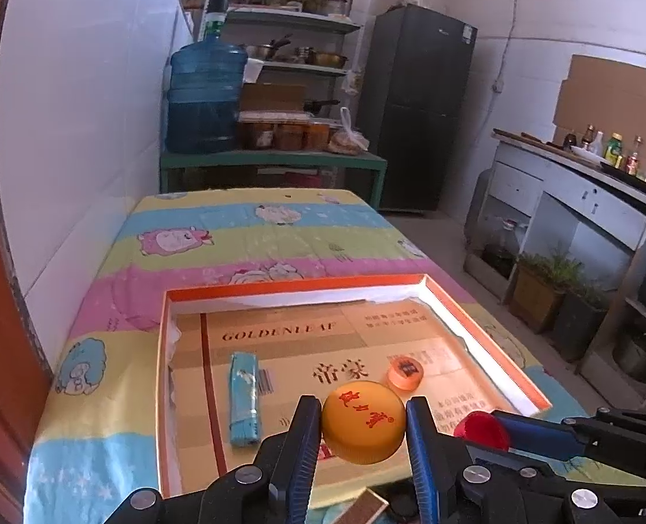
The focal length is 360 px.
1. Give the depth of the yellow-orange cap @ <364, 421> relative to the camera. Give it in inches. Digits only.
4.2
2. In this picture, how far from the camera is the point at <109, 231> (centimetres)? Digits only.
49.9
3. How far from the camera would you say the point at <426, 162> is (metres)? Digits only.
2.326
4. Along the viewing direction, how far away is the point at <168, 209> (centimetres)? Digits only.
63.9
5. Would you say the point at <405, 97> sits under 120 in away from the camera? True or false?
true
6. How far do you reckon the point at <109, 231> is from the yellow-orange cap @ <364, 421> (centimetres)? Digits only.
54.0
